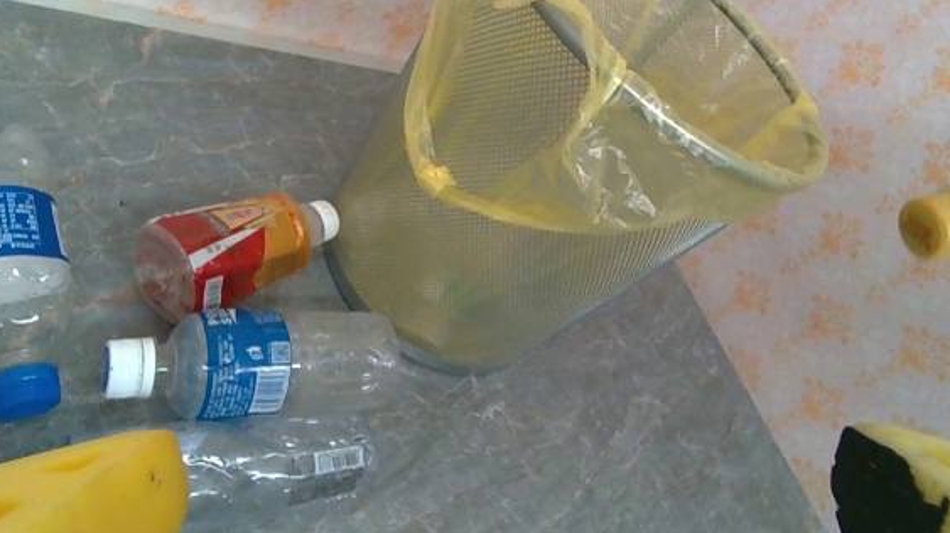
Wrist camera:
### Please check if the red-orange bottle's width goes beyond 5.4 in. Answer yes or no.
no

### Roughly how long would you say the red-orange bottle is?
5.3 in, roughly.

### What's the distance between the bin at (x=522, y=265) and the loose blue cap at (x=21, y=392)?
Approximately 10.3 in.

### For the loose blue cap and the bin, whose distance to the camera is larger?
The bin, by depth.

